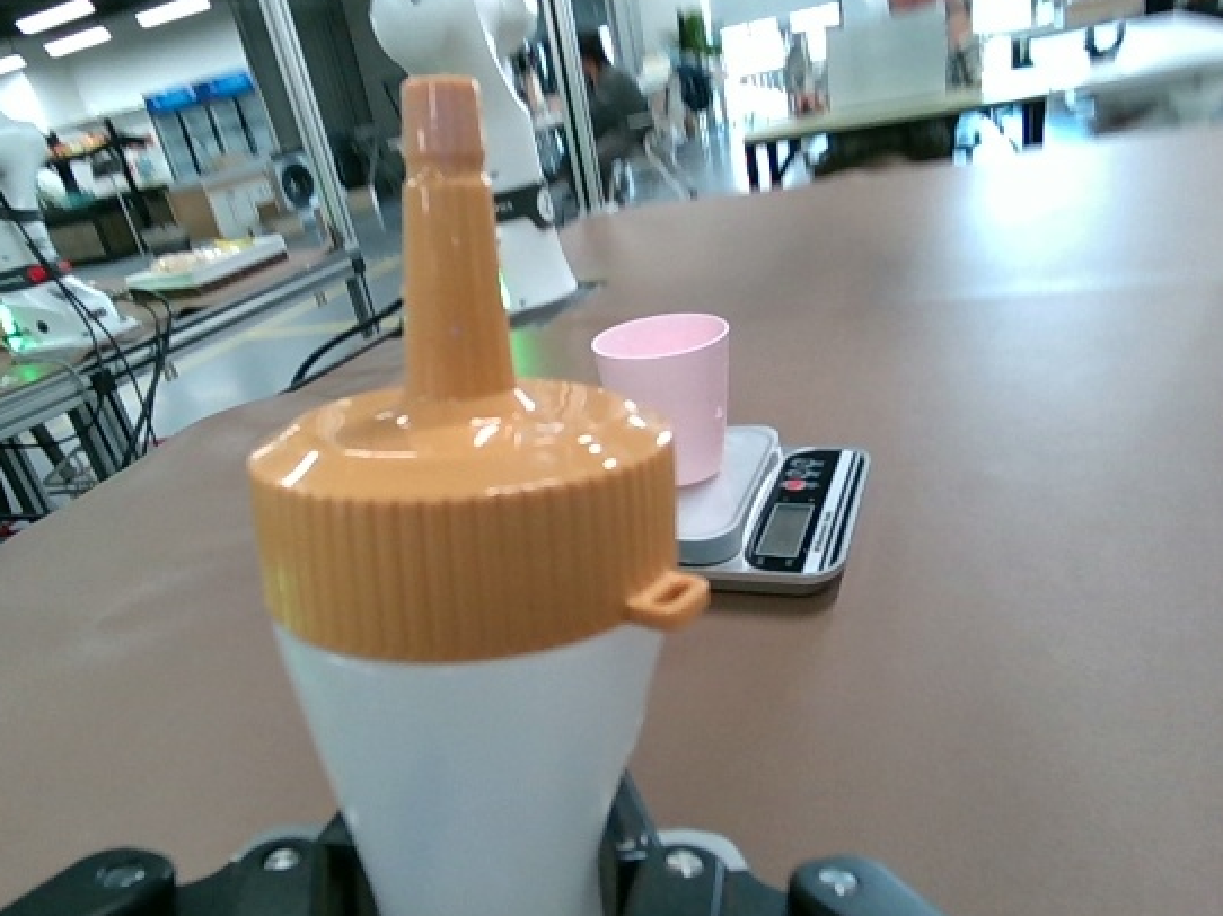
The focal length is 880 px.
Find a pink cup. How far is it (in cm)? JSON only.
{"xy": [664, 359], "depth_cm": 45.2}
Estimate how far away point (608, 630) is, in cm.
9.1
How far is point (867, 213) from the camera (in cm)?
124.8
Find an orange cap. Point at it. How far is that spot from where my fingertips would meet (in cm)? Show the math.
Where the fingertips would meet: at (509, 793), depth ≈ 16.4 cm
Orange cap: at (463, 515), depth ≈ 8.2 cm
Forward = object depth - fingertip depth = 8.2 - 16.4 = -8.2 cm
Right of the fingertips ≈ 0.1 cm
Down from the fingertips ≈ -5.6 cm
Straight-line distance = √(forward² + right² + down²) = √((-8.2)² + 0.1² + (-5.6)²) = 9.9 cm
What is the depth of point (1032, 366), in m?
0.649
